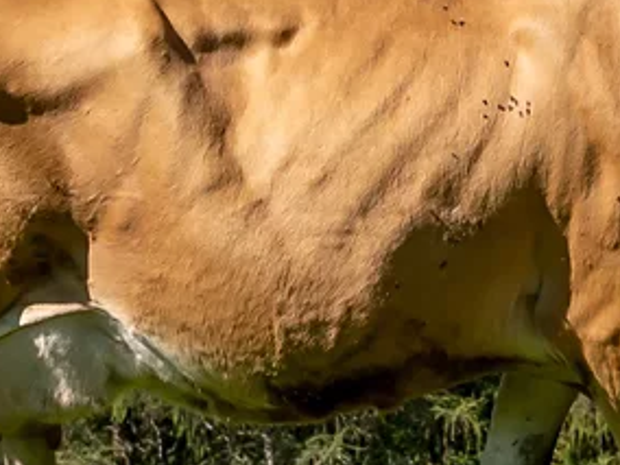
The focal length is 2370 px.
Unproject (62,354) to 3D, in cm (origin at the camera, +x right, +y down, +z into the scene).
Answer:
(-110, 54, 1071)

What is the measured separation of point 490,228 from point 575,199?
0.39m

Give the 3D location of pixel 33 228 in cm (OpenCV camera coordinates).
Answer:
(-121, -2, 1058)

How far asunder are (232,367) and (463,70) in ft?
5.49

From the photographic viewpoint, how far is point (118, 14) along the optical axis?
34.9 ft

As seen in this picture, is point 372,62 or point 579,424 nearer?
point 372,62

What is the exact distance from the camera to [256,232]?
10436mm

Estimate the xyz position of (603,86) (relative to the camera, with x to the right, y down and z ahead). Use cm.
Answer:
(127, -64, 1027)

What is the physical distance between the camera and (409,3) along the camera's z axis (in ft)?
34.9

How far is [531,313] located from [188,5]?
2.06 metres

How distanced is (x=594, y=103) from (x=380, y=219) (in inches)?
41.6

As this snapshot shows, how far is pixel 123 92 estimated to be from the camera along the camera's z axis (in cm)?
1052

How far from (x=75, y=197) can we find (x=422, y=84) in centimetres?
160

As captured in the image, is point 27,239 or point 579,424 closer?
point 27,239

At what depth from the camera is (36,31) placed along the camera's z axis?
10.7 meters

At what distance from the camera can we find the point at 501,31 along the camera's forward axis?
1049 centimetres

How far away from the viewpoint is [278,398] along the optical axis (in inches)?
423

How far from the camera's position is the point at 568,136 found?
10.2 metres

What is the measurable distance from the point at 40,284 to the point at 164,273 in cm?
58

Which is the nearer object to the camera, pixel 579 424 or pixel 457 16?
pixel 457 16

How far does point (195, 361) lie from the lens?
34.9 ft
